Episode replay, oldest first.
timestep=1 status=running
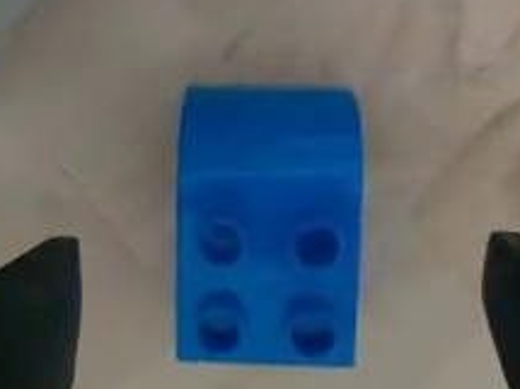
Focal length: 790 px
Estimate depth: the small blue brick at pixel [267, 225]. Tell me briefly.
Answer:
Its depth is about 0.134 metres.
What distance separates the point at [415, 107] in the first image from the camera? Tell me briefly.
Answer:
Its depth is about 0.149 metres.
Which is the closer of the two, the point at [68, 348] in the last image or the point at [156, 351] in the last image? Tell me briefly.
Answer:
The point at [68, 348] in the last image is closer.
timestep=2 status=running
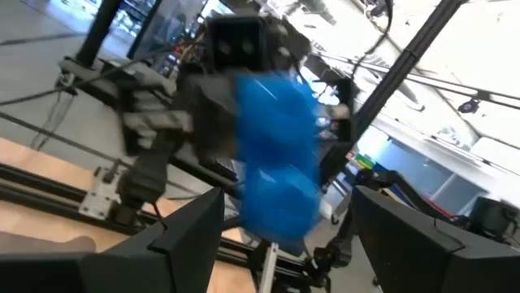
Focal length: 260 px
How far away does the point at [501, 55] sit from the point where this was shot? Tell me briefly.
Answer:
About 3.042 metres.
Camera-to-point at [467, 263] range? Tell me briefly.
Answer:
Its depth is about 0.053 metres.
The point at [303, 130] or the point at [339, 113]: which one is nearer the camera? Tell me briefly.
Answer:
Looks like the point at [303, 130].
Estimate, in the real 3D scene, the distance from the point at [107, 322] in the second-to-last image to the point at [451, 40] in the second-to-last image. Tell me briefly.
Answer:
The distance is about 0.088 metres.
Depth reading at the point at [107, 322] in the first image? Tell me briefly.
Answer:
Approximately 0.163 metres.
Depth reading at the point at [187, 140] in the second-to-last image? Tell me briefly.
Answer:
Around 0.137 metres.
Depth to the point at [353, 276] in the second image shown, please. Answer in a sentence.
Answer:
The camera is 2.913 metres from the point at [353, 276] in the second image shown.
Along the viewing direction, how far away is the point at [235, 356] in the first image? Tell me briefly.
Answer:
Its depth is about 0.142 metres.
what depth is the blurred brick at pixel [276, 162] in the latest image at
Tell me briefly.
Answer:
Estimated at 0.105 metres.
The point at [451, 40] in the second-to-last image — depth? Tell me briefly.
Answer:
Looks like 0.145 metres.
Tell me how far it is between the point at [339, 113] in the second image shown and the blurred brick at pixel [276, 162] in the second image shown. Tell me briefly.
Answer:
About 0.133 metres.
